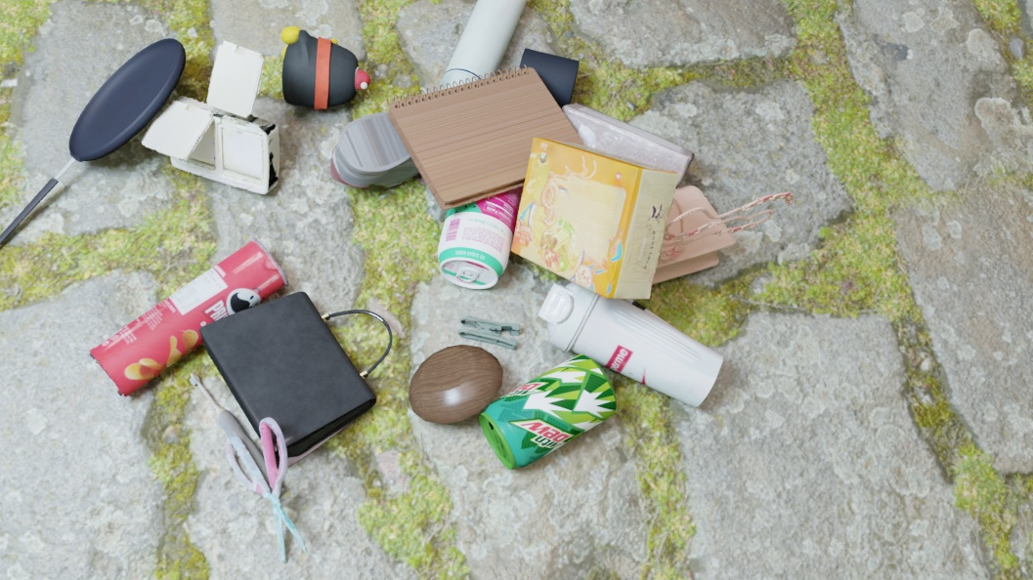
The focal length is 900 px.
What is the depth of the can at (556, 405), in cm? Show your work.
Edges: (489, 444), (608, 377)
Physical size parallel to the image plane ≈ 15.9 cm
Size in pixels = √((608 - 489)² + (444 - 377)²) = 137 px
Distance = focal length · physical size / size in pixels = 900 · 15.9 / 137 = 104.5 cm
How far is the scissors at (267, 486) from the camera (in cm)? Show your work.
Edges: (259, 426), (286, 562)
Physical size parallel to the image plane ≈ 15.2 cm
Size in pixels = √((286 - 259)² + (562 - 426)²) = 139 px
Distance = focal length · physical size / size in pixels = 900 · 15.2 / 139 = 98.4 cm
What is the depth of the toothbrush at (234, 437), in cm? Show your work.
Edges: (197, 375), (254, 491)
Physical size parallel to the image plane ≈ 14.9 cm
Size in pixels = √((254 - 197)² + (491 - 375)²) = 129 px
Distance = focal length · physical size / size in pixels = 900 · 14.9 / 129 = 104.0 cm
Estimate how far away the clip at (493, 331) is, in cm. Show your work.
Edges: (460, 320), (520, 333)
Physical size parallel to the image plane ≈ 7.6 cm
Size in pixels = √((520 - 460)² + (333 - 320)²) = 61 px
Distance = focal length · physical size / size in pixels = 900 · 7.6 / 61 = 112.1 cm
